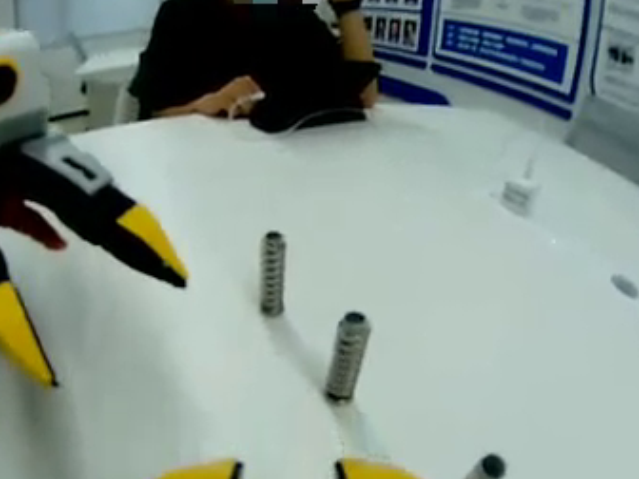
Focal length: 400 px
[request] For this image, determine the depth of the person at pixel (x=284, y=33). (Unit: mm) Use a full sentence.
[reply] From the lens, the person at pixel (x=284, y=33) is about 734 millimetres away.
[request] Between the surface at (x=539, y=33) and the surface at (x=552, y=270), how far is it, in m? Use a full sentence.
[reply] The Euclidean distance from the surface at (x=552, y=270) to the surface at (x=539, y=33) measures 2.21 metres.
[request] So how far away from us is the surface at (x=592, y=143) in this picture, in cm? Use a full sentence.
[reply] In this image, the depth of the surface at (x=592, y=143) is roughly 155 centimetres.
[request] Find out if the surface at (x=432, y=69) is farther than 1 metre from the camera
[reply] yes
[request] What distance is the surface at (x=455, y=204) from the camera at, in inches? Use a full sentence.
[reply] The range from the camera to the surface at (x=455, y=204) is 18 inches.
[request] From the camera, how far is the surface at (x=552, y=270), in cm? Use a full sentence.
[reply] In camera coordinates, the surface at (x=552, y=270) has a depth of 34 centimetres.
